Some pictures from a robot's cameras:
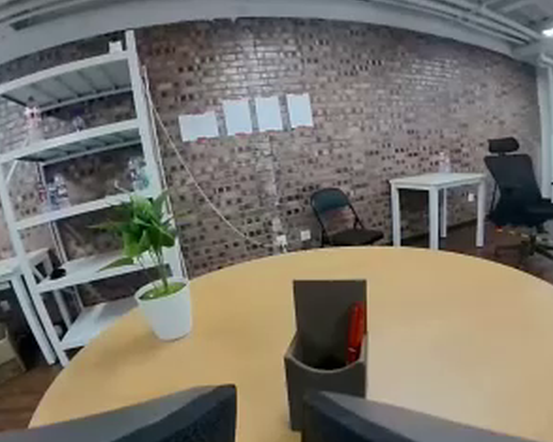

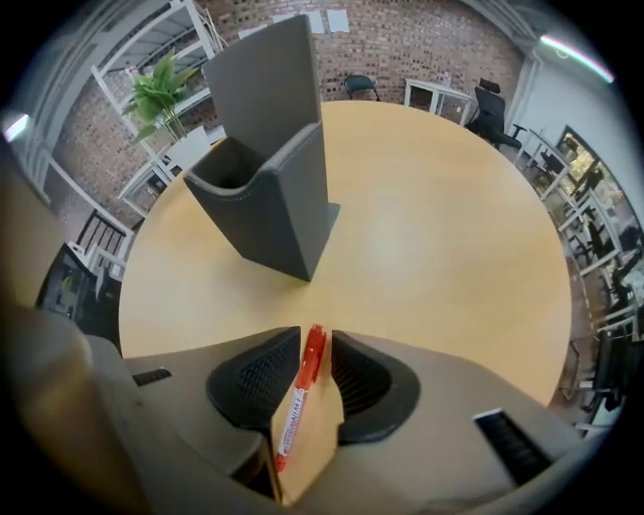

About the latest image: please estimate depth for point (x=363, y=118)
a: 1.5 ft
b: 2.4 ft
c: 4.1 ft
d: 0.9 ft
d
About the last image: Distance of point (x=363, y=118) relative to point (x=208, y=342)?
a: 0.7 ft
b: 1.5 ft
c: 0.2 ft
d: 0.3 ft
b
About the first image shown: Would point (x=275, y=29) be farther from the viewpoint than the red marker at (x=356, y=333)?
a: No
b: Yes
b
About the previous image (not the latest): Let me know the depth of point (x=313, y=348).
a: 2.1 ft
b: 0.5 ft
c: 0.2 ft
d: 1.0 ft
d
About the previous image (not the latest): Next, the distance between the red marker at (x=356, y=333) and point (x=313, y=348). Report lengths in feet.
0.2 ft
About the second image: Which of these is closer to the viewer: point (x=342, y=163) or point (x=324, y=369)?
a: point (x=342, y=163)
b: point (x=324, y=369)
b
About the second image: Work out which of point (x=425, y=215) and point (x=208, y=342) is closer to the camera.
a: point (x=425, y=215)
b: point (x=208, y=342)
b
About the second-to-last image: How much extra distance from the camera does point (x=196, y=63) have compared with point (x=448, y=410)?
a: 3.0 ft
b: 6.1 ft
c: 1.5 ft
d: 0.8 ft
b
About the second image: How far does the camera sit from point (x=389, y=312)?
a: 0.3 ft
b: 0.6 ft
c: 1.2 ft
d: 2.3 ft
a
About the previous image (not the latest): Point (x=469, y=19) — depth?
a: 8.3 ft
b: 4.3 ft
a
